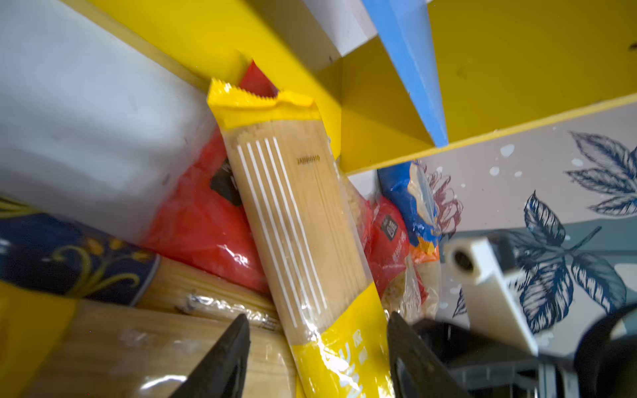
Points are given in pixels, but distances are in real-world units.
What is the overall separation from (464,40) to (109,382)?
0.366 metres

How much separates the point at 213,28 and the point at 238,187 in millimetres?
134

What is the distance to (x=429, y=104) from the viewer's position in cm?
17.9

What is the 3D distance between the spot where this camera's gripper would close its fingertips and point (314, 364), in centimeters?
7.8

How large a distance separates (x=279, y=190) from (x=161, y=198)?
0.253 feet

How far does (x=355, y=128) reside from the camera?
31.4cm

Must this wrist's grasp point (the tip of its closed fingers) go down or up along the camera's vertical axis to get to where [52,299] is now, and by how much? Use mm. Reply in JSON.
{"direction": "up", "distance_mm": 20}

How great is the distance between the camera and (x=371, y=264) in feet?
0.965

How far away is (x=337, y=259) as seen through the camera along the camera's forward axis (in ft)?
0.549

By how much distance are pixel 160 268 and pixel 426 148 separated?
0.814 feet

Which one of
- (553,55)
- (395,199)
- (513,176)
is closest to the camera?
(553,55)

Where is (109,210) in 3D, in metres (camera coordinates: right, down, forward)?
(-0.116, 0.008, 0.125)

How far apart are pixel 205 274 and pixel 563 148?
2.665ft

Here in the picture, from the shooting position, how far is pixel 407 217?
388mm

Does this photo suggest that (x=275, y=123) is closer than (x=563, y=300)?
Yes

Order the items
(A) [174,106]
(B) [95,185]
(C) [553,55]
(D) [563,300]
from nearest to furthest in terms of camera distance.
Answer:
(B) [95,185], (A) [174,106], (C) [553,55], (D) [563,300]

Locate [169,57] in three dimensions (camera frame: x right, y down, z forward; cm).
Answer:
(-10.2, -8.8, 15.4)

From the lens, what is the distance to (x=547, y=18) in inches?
8.07

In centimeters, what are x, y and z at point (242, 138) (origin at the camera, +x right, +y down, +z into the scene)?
(-4.5, -3.2, 13.6)

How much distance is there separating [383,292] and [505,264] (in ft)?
0.544

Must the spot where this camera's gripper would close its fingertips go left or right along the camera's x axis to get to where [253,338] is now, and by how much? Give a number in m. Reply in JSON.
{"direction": "left", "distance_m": 0.038}

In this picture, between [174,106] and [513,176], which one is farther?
[513,176]

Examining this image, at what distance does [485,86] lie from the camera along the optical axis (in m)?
0.223

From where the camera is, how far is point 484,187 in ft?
2.125

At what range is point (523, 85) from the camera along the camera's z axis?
20.3 cm

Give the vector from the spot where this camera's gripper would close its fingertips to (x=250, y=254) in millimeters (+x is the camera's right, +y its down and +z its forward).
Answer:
(-43, -14, 54)

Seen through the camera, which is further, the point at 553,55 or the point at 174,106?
the point at 553,55
